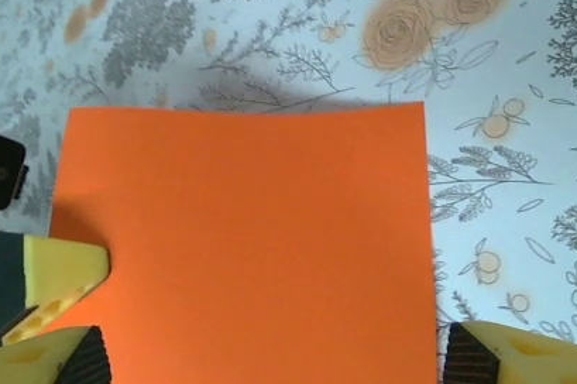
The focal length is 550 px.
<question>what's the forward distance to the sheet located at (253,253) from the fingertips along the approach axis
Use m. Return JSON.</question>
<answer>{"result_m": 0.149}</answer>
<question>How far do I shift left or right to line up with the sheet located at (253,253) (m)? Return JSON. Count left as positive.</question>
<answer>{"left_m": 0.009}</answer>
